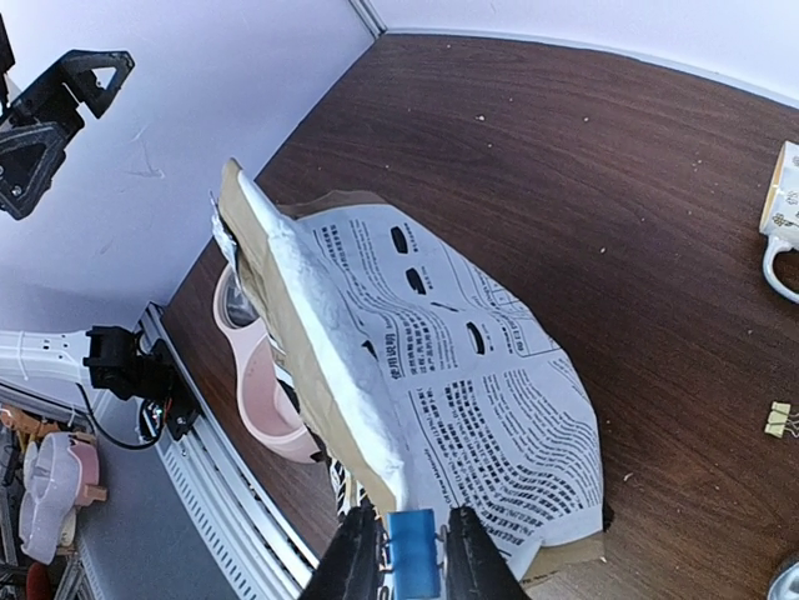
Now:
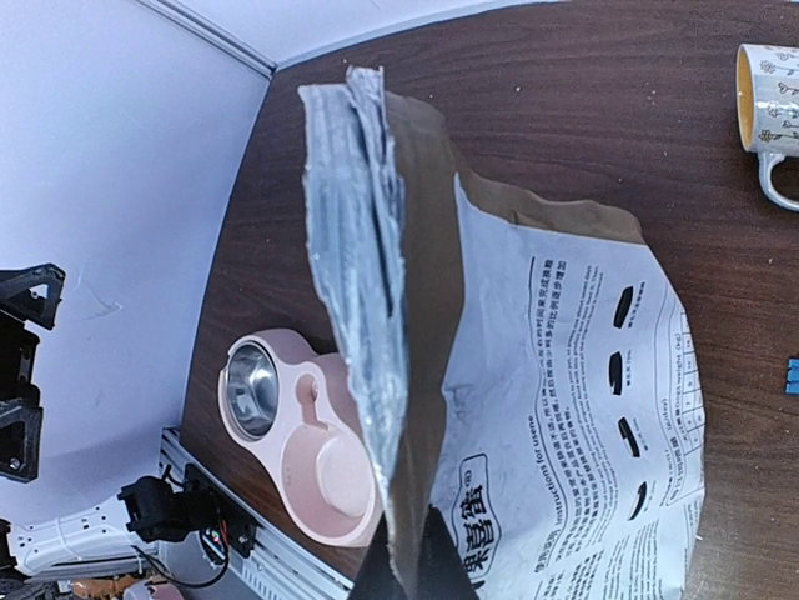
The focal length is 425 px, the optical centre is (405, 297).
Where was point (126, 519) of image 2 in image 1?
[86, 354]
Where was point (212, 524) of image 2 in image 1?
[159, 398]
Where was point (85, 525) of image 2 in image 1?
[45, 346]
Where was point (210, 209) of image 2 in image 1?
[277, 127]
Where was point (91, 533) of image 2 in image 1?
[48, 354]
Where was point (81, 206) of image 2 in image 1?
[168, 74]
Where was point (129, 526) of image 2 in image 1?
[85, 361]
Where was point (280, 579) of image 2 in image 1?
[199, 470]
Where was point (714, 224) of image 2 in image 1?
[710, 283]
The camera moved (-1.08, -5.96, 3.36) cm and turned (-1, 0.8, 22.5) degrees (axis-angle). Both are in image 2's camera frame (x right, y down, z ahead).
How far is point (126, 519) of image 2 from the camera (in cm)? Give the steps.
In image 1: (86, 354)
Lens distortion: too large to triangulate
Estimated depth: about 42.1 cm
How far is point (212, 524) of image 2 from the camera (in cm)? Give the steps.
In image 1: (159, 398)
Lens distortion: too large to triangulate
Estimated depth: about 52.2 cm
